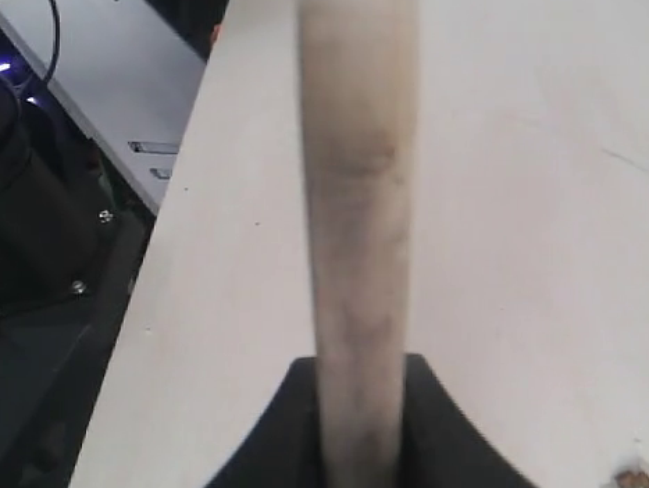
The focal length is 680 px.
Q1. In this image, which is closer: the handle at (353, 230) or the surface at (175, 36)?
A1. The handle at (353, 230) sits closer.

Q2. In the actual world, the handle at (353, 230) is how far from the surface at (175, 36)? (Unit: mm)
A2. Somewhere around 1408 mm.

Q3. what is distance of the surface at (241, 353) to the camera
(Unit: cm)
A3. Roughly 43.0 cm from the viewpoint.

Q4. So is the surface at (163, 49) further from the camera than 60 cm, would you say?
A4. yep

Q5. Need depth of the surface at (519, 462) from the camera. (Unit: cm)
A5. I'd estimate 31.9 cm.

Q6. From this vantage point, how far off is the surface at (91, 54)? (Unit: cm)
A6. It's about 138.1 cm away.

